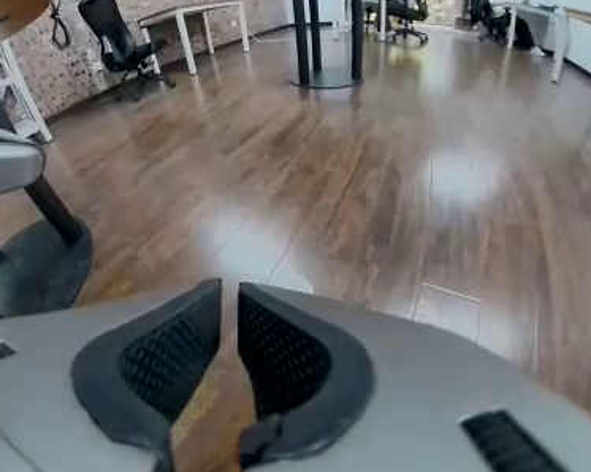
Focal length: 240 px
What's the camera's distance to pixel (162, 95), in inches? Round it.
It's 64 in away.

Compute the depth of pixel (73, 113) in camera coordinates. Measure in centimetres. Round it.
Approximately 158 cm.

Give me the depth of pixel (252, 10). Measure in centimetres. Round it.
334 cm from the camera.

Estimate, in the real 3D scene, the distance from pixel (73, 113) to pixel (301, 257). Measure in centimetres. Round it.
My estimate is 279 cm.

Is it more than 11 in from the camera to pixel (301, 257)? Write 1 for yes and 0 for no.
1

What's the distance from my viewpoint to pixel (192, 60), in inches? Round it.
Approximately 77 in.

